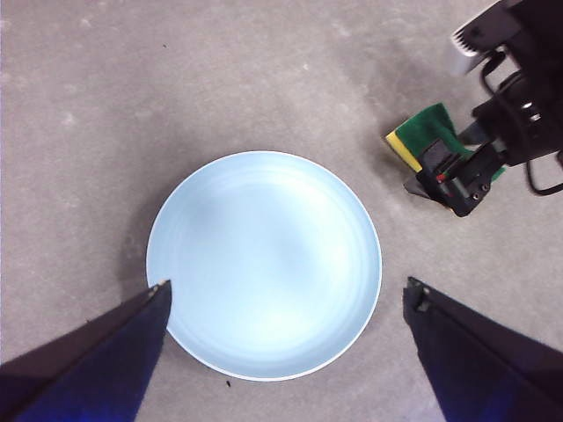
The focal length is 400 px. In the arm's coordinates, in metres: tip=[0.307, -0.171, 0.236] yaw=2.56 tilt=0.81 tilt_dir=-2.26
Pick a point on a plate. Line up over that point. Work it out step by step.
Plate: at (288, 283)
Where the gripper would land: (258, 358)
Error right in the picture ~ 0.025 m
Error up in the picture ~ 0.064 m
Picture right, in the arm's axes = (cos(yaw), sin(yaw)) = (cos(2.56), sin(2.56)) = (-0.836, 0.549)
Picture up, in the arm's axes = (-sin(yaw), cos(yaw)) = (-0.549, -0.836)
Move = error right * picture right + error up * picture up = 0.025 * (-0.836, 0.549) + 0.064 * (-0.549, -0.836) = (-0.056, -0.040) m
Target = tip + move = (0.307, -0.171) + (-0.056, -0.040) = (0.251, -0.211) m
Length of the move = sqrt((-0.056)**2 + (-0.040)**2) = 0.069 m
Lined up to begin with (within 0.02 m)? 0.069 >= 0.02, so no
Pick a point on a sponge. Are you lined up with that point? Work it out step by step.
Sponge: at (428, 132)
Where the gripper would land: (258, 358)
Error right in the picture ~ 0.163 m
Error up in the picture ~ 0.214 m
Picture right, in the arm's axes = (cos(yaw), sin(yaw)) = (cos(2.56), sin(2.56)) = (-0.836, 0.549)
Picture up, in the arm's axes = (-sin(yaw), cos(yaw)) = (-0.549, -0.836)
Move = error right * picture right + error up * picture up = 0.163 * (-0.836, 0.549) + 0.214 * (-0.549, -0.836) = (-0.254, -0.089) m
Target = tip + move = (0.307, -0.171) + (-0.254, -0.089) = (0.053, -0.260) m
Length of the move = sqrt((-0.254)**2 + (-0.089)**2) = 0.269 m
Lined up (within 0.02 m)? 0.269 >= 0.02, so no
